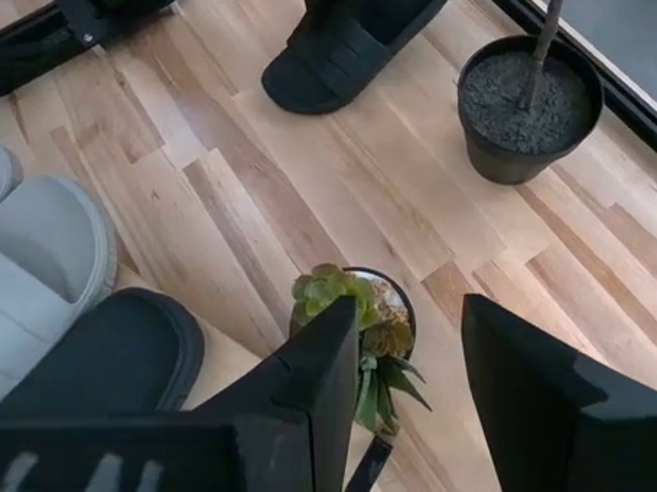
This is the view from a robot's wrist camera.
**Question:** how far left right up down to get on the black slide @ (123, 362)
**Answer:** You'd go 6 in to the left and 4 in down.

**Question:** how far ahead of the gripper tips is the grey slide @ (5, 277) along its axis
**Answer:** Around 6 in forward.

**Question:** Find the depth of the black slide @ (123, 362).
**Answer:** About 11 in from the camera.

